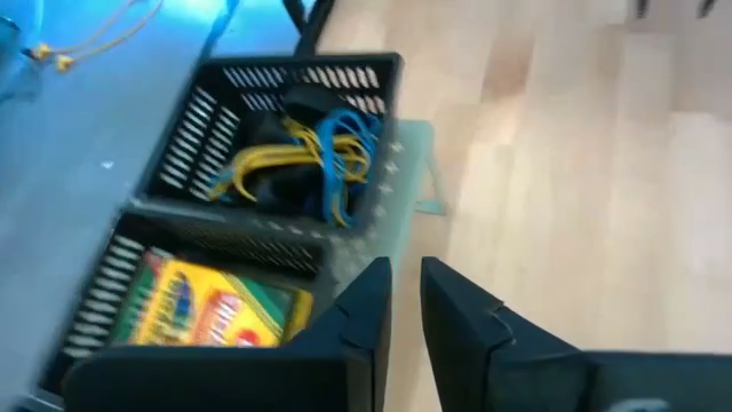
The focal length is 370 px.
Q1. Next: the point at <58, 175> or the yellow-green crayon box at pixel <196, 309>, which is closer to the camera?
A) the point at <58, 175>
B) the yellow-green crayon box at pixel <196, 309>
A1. B) the yellow-green crayon box at pixel <196, 309>

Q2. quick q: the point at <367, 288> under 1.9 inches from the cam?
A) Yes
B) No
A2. B) No

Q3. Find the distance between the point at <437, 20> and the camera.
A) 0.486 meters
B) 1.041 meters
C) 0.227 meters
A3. A) 0.486 meters

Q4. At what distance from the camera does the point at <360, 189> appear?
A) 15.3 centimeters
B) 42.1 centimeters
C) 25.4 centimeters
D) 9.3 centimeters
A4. C) 25.4 centimeters

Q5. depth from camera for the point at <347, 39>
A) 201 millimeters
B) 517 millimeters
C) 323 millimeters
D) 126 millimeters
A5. B) 517 millimeters

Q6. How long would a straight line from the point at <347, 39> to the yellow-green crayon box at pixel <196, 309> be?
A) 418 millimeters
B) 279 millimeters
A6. A) 418 millimeters

